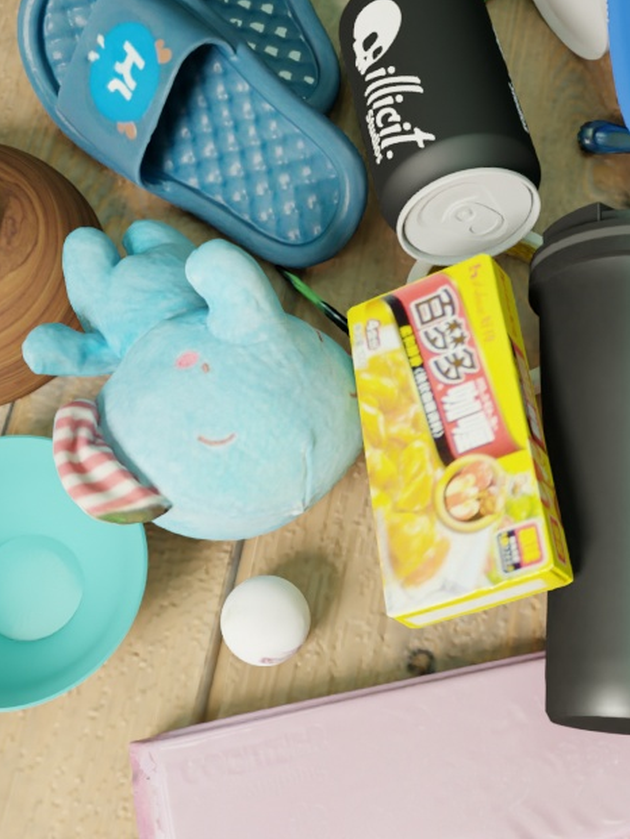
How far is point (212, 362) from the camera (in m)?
0.511
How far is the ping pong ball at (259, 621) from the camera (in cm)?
56.2
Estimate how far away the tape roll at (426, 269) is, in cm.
63.4
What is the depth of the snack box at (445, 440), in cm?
53.5
